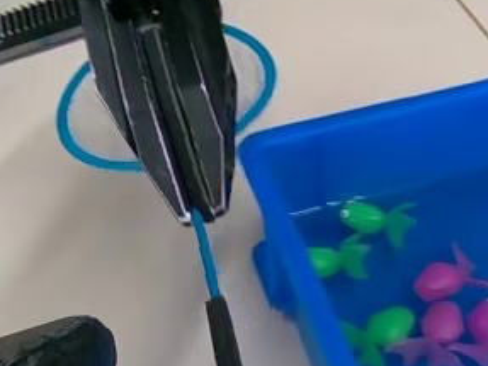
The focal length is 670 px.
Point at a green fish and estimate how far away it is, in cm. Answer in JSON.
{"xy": [361, 215], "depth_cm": 32.8}
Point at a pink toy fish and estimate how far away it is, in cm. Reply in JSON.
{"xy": [441, 281], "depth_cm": 30.2}
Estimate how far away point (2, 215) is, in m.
0.373
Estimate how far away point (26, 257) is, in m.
0.352
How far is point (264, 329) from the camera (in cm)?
30.7
